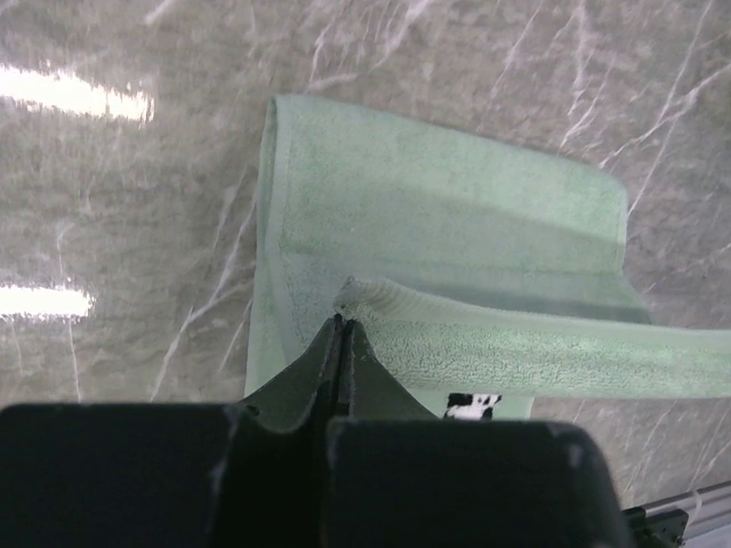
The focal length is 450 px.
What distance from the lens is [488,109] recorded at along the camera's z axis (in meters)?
0.30

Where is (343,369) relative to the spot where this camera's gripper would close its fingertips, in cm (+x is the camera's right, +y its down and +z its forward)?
(0.1, 0.3, -4.7)

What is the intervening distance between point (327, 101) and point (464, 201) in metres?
0.11

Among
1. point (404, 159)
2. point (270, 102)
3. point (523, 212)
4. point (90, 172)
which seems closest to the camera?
point (90, 172)

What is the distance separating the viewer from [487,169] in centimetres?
30.5

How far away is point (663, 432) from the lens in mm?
504

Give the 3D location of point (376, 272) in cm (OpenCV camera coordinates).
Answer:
(0.8, -0.3, 27.7)

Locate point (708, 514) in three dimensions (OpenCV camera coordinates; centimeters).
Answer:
(47.2, 32.5, 60.7)

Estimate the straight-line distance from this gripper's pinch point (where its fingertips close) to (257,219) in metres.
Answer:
0.13

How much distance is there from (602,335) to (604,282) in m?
0.20

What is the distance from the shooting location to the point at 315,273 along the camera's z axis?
0.853ft

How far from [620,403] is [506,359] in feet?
1.13

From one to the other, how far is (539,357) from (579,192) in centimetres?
20.2

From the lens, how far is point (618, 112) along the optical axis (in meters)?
0.35

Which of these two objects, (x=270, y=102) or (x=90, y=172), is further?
(x=270, y=102)

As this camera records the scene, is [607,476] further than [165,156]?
No

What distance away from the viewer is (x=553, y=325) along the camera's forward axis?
193 mm

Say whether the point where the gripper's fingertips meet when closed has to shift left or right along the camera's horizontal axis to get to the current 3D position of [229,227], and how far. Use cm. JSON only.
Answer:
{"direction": "left", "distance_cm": 6.9}

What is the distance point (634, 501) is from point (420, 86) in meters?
0.53

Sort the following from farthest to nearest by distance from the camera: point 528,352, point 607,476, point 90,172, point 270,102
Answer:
point 270,102, point 90,172, point 528,352, point 607,476

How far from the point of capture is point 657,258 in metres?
0.42

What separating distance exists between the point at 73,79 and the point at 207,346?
0.486 ft

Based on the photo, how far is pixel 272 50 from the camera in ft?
0.77

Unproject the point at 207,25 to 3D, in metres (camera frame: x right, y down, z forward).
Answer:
(-0.077, -0.124, 0.219)

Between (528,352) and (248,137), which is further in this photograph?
(248,137)

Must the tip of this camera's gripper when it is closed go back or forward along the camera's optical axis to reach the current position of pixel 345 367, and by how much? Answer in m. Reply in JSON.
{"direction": "back", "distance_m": 0.047}

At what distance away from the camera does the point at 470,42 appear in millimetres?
282
